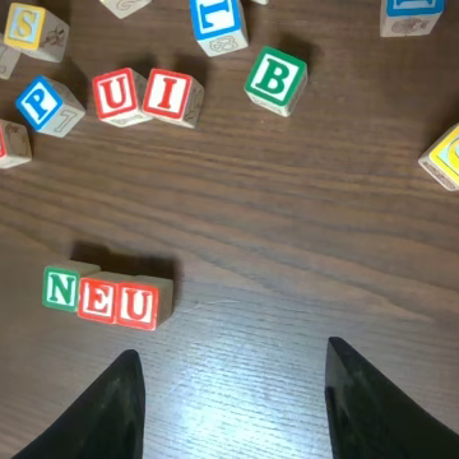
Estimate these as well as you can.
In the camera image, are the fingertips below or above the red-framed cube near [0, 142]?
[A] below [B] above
A
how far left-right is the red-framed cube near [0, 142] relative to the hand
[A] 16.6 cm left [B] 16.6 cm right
A
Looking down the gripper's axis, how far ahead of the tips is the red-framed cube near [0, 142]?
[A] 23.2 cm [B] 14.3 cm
A
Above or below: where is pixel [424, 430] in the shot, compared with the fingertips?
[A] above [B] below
B
